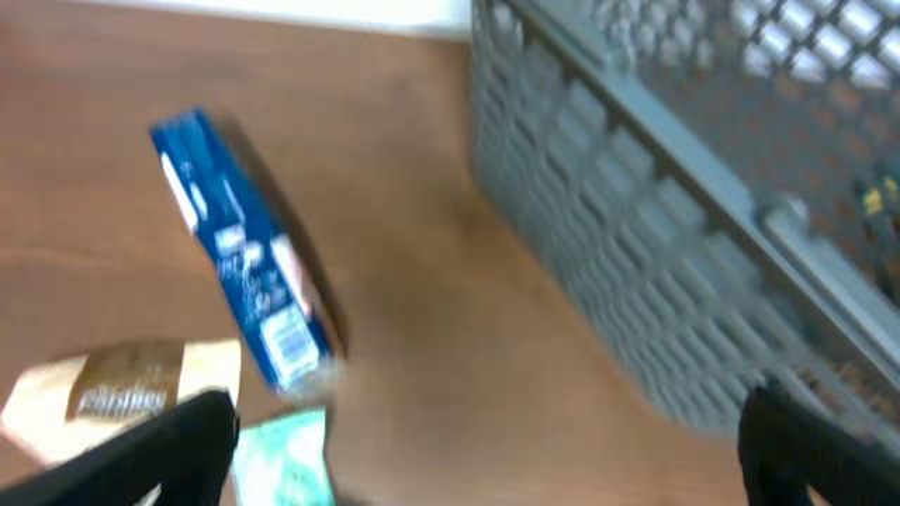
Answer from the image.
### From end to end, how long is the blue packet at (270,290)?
approximately 273 millimetres

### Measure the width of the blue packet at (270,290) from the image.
approximately 60 millimetres

